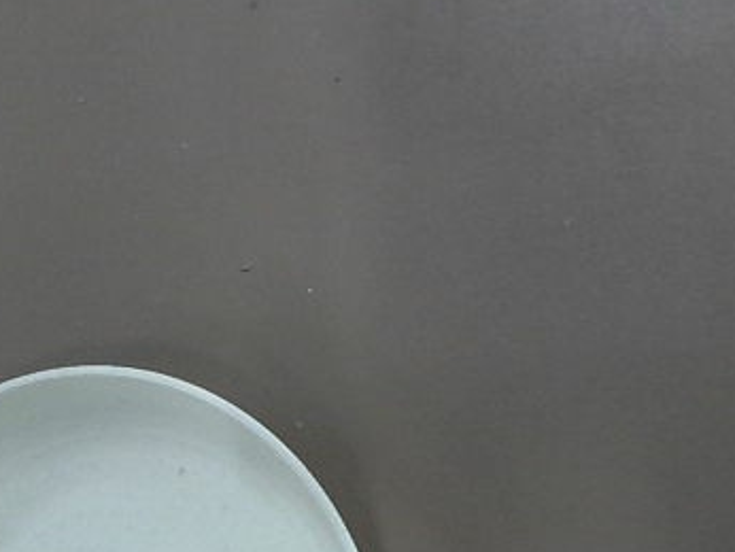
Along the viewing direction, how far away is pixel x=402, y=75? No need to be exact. approx. 33cm
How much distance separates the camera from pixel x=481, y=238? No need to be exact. approx. 31cm
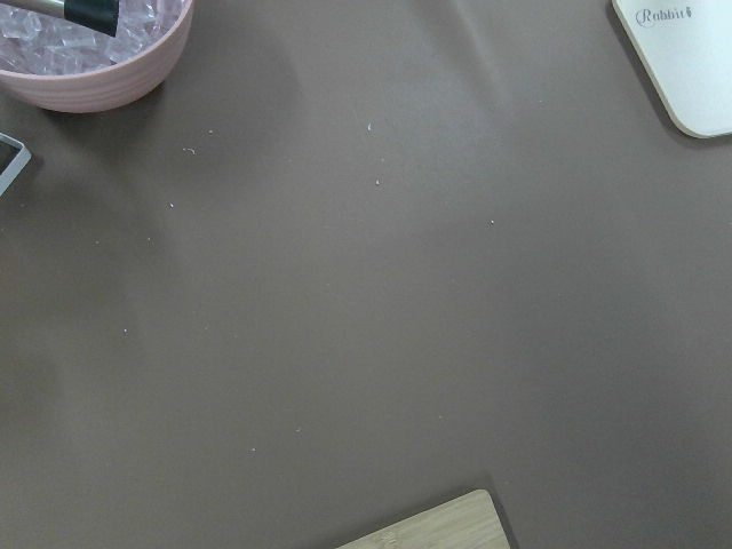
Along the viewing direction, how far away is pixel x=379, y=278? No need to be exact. approx. 45cm
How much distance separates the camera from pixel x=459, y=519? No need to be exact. approx. 38cm
